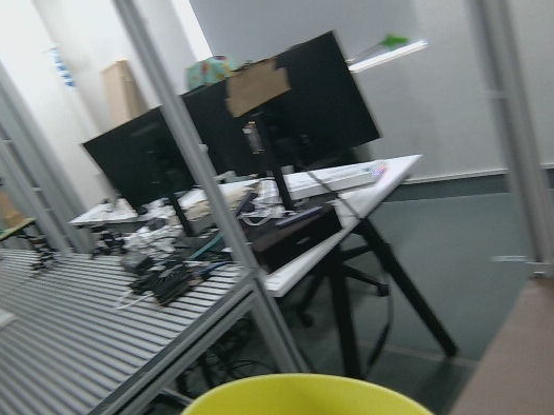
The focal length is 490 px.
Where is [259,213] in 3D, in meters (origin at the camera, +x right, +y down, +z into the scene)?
(-0.054, 0.018, 1.521)

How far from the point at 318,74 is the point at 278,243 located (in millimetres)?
490

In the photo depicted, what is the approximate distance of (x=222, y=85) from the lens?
1475mm

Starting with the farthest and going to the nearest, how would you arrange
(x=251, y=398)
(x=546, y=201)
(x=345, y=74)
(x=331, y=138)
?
(x=331, y=138) → (x=345, y=74) → (x=546, y=201) → (x=251, y=398)

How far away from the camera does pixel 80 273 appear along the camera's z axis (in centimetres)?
161.8

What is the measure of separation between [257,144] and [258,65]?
22.5cm

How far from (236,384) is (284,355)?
1.036 meters

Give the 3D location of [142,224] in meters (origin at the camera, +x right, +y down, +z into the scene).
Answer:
(-0.624, 0.081, 2.259)

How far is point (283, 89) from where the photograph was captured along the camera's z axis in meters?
1.387

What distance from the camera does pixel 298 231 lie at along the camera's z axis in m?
1.207

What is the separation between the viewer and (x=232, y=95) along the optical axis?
1.406 metres

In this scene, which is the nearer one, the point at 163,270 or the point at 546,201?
the point at 546,201

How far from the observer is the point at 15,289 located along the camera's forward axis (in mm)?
1804

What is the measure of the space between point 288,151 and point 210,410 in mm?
1351

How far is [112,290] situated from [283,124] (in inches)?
26.70

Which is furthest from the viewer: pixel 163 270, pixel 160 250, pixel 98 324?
pixel 160 250

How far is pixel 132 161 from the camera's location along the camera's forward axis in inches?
69.76

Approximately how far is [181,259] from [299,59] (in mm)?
623

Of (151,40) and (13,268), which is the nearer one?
(151,40)

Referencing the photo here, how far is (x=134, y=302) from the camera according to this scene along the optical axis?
116.7 centimetres

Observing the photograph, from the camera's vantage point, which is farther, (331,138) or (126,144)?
(126,144)

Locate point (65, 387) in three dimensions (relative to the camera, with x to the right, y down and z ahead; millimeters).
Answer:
(-407, 346, 922)

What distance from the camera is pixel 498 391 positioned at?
1.592 feet
